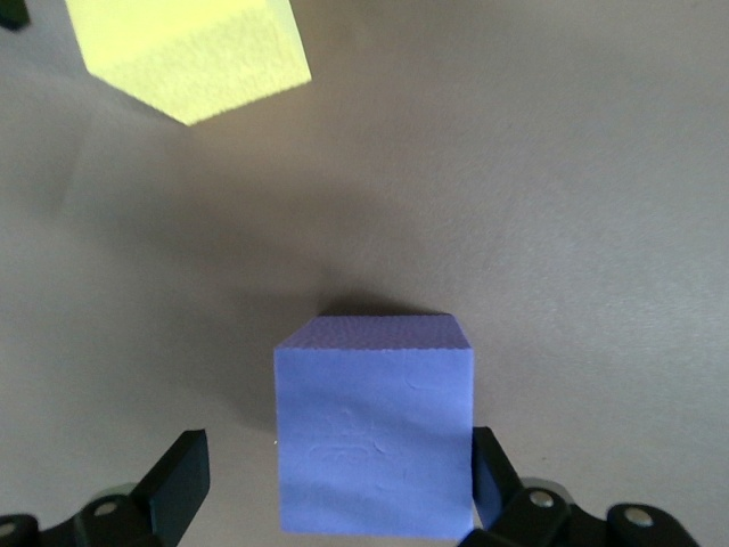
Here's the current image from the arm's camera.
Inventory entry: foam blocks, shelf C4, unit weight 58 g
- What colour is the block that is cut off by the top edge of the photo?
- It is bright yellow.
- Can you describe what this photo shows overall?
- A blue-purple block sits on a plain grey surface between two black gripper fingers, close to the right-hand one. A bright yellow block is partly in view at the top left, and a small piece of something dark shows in the top left corner. Soft shadows fall across the surface.
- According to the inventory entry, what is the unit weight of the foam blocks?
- The unit weight is 58 g.
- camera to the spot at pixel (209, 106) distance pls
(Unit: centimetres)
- It's roughly 18.2cm from the lens.
